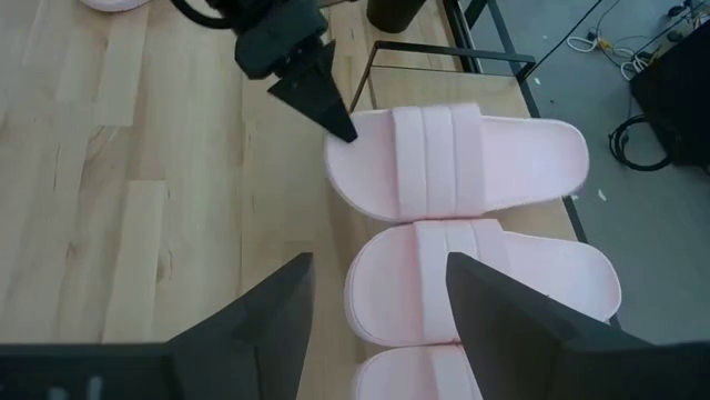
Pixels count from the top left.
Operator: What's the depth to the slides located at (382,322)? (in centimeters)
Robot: 26.1
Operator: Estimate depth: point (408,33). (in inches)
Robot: 26.1
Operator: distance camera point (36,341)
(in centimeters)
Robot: 35.1
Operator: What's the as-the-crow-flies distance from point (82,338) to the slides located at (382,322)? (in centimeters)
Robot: 31.6
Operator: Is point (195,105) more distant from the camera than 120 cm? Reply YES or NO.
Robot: NO.
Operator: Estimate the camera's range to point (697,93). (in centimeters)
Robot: 175.1
